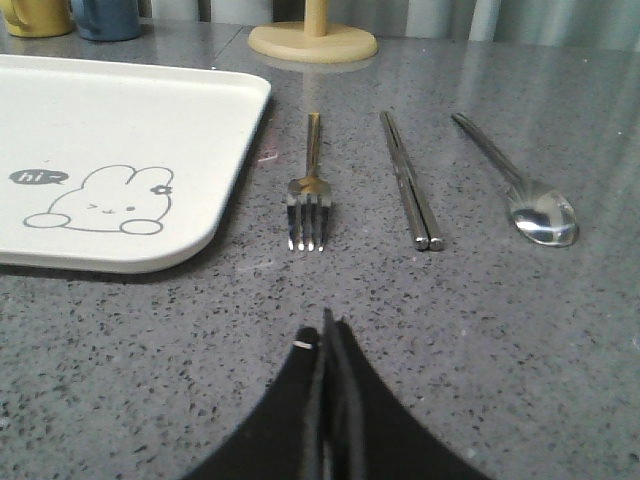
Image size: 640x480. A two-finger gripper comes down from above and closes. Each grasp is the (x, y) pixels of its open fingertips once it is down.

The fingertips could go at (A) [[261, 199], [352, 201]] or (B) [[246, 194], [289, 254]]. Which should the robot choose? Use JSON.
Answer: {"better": "A", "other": "misses"}

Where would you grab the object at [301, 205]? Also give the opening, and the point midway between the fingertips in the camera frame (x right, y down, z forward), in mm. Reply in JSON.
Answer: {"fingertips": [[266, 211], [349, 214]], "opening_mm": 44, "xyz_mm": [-5, -8, 261]}

